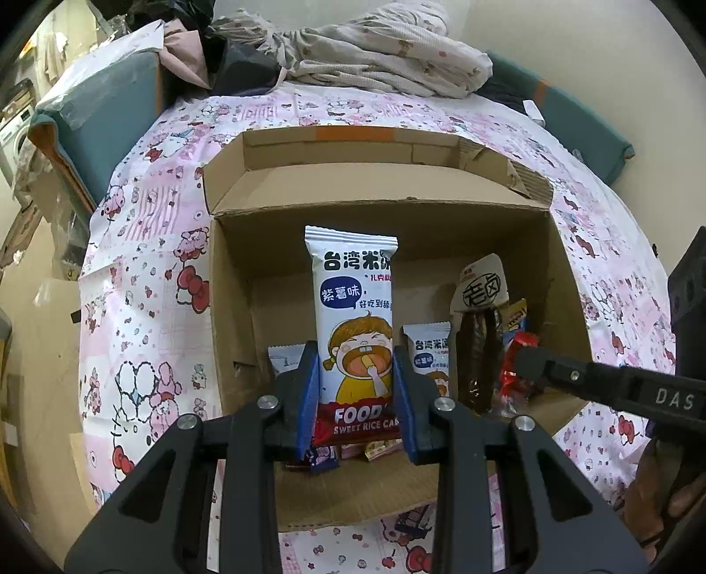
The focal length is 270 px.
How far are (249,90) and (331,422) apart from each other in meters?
0.825

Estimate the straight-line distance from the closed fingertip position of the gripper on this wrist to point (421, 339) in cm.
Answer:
12.1

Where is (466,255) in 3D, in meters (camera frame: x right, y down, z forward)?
(0.123, -0.031, 0.281)

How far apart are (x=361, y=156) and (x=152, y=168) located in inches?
13.98

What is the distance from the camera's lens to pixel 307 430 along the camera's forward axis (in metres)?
0.075

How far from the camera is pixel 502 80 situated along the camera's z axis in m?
0.880

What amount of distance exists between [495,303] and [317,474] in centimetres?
20.5

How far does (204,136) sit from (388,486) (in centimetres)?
58.2

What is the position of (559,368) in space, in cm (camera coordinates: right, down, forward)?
(10.4, 4.3, 10.4)

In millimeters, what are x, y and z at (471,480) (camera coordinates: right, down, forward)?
(28, 47, 47)

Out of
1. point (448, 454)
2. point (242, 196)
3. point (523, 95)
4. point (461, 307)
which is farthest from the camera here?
point (523, 95)

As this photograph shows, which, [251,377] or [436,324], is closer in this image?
[251,377]

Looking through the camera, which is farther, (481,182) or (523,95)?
(523,95)

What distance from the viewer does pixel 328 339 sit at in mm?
109

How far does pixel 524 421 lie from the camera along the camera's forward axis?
6.4cm

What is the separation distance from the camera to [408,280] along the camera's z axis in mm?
264

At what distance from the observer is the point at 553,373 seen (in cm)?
10.7

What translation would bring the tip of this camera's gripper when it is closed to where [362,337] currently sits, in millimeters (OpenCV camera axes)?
(3, -12, -20)

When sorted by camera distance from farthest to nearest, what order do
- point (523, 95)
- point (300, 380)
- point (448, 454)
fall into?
point (523, 95) → point (300, 380) → point (448, 454)

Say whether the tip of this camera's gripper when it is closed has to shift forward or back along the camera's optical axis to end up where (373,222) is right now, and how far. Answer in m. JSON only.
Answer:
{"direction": "forward", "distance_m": 0.053}

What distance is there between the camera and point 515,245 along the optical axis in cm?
25.5

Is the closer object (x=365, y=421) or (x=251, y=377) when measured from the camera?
(x=365, y=421)

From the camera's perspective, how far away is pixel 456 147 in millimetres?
330

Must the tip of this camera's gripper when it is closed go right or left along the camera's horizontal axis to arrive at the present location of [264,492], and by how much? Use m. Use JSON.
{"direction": "left", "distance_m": 0.021}

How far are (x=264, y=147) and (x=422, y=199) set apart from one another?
0.210 metres

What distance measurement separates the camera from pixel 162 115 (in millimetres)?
500

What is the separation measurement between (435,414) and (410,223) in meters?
0.148
